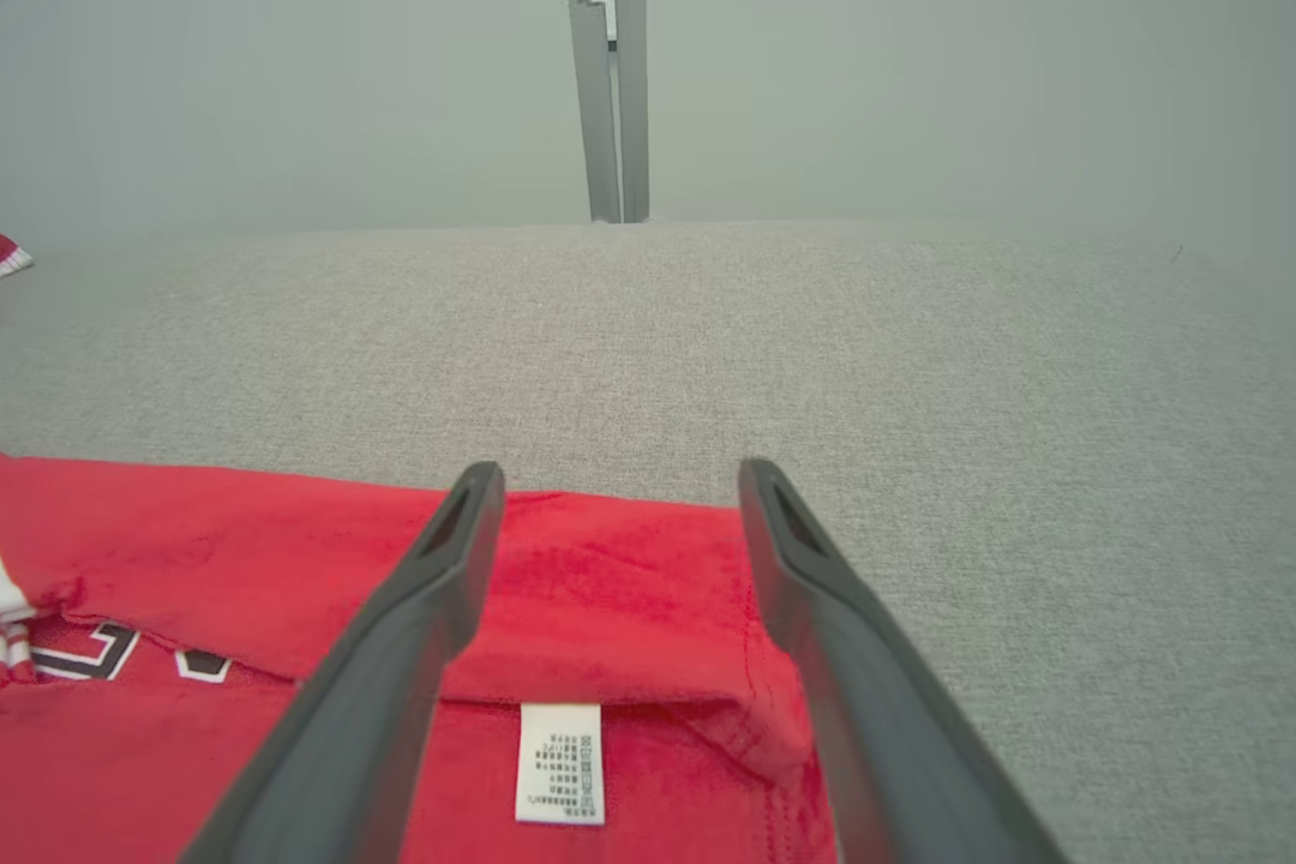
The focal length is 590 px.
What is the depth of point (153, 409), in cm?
31.0
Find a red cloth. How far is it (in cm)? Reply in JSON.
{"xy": [599, 575], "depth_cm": 20.4}
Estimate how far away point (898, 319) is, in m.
0.320
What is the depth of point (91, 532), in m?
0.236
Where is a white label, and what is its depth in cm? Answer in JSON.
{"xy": [561, 762], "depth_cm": 17.1}
